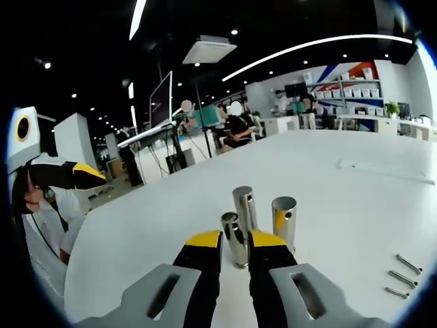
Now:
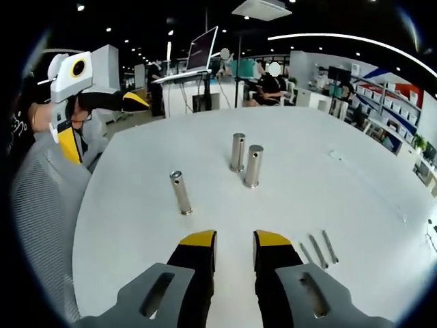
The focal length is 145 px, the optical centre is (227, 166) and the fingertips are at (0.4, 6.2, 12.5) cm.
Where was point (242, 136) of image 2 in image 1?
[248, 191]
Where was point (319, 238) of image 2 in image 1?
[397, 267]
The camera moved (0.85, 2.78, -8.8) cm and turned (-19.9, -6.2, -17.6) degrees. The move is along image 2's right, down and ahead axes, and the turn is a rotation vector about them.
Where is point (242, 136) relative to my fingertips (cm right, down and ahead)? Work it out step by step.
Match in image 1: (248, 191)
Lens distortion: small
With the camera's turn undone = (248, 191) rotated by (19.9, 6.2, 17.6) degrees = (263, 149)
Parallax in x = 263 − 242 = 21 px
Pixels from centre = 263 − 227 = 36 px
Depth = (focal length × move right − pixels from centre × move ahead) ÷ parallax = (145 × 0.85 − 36 × (-8.8)) ÷ 21 = (123.25 − (-316.8)) ÷ 21 = 440.05 ÷ 21 = 21.0 cm
Right of the camera ≈ 2.3 cm
Down from the camera ≈ -4.5 cm
From the fingertips = (right, down, depth) − fingertips = (2.3, -4.5, 21.0) − (0.4, 6.2, 12.5) = (1.9, -10.7, 8.5) cm
Between the fingers? no
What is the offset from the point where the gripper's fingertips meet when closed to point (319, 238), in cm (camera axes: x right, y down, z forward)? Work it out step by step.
Match in image 1: (397, 267)
Lens distortion: too large to triangulate
Depth ≈ 14.1 cm
Right of the camera ≈ 11.7 cm
Down from the camera ≈ 9.2 cm
From the fingertips = (right, down, depth) − fingertips = (11.7, 9.2, 14.1) − (0.4, 6.2, 12.5) = (11.3, 3.0, 1.6) cm
Between the fingers? no
